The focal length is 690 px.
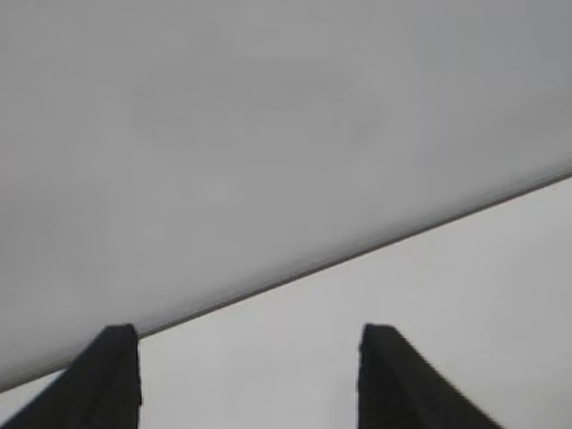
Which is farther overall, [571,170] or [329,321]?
[571,170]

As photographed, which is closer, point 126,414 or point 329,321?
point 126,414

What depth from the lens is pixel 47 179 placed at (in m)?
0.242

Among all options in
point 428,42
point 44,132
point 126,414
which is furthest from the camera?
point 428,42

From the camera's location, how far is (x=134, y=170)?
25.9 cm

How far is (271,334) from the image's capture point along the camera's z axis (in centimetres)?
33.7

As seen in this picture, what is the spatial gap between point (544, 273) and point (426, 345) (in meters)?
0.089

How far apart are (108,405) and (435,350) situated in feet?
0.871

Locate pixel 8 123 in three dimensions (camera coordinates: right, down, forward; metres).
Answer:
(-0.089, -0.029, 0.218)

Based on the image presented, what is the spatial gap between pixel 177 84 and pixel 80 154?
4.2 cm

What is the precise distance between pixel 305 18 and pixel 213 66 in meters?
0.039

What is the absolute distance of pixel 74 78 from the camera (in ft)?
0.716

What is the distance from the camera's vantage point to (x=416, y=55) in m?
0.307

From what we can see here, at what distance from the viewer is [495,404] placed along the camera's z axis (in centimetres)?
32.5

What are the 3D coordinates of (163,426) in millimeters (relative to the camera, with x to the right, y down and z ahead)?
(-54, 94, 302)

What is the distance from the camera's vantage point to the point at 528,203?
16.55 inches

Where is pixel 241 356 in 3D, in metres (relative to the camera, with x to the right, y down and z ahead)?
(-0.021, 0.068, 0.328)

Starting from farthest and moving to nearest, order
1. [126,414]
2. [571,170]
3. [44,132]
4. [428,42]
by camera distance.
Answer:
[571,170]
[428,42]
[44,132]
[126,414]

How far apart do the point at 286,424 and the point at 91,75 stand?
176mm

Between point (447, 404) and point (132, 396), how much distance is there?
0.051 meters

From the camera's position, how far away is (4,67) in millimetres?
204

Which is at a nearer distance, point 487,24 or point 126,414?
point 126,414

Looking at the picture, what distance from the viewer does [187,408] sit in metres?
0.308
